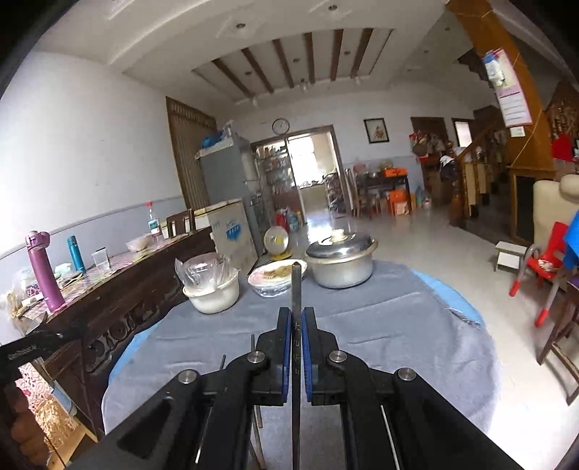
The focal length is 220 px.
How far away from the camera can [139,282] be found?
0.59m

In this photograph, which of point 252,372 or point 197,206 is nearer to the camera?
point 252,372

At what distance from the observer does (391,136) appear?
400.5 cm

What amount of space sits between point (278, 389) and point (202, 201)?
3.22 meters

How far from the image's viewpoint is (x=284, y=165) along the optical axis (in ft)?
14.92

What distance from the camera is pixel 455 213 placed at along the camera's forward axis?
255.3 cm

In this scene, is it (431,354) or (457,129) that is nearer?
(431,354)

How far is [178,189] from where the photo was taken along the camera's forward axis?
2.40 m

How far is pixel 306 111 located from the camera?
13.253 feet

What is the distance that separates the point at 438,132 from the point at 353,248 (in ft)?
17.48

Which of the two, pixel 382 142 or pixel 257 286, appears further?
pixel 382 142

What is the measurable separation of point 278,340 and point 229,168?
3.19m

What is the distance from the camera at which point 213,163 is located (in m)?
2.88

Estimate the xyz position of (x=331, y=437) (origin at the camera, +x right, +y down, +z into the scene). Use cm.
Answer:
(4.9, 23.8, 21.5)

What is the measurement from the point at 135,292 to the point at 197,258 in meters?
0.24

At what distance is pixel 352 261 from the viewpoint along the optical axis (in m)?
0.56

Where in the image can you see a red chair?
(543, 268)

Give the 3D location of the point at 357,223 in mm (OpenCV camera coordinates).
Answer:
(1156, -569, 3864)
